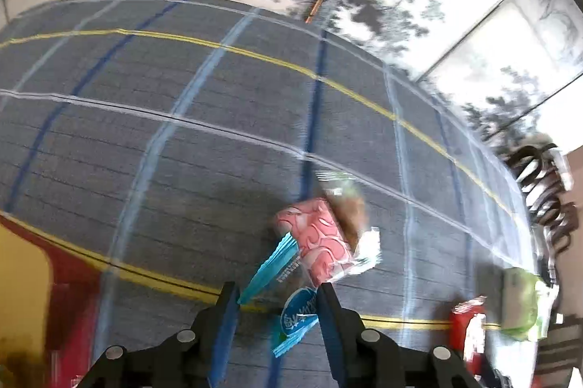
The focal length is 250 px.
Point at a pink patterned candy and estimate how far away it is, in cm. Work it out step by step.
Location: (325, 253)
Edge pixels: (297, 203), (334, 280)
Size in the image = √((334 - 297)² + (280 - 203)²) = 85 px
Physical size ≈ 4.8 cm
Distance from the camera = focal length × physical size / size in the image = 250 × 4.8 / 85 = 14.1 cm
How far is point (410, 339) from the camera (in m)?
0.16
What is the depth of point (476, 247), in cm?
23.5
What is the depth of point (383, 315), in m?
0.16
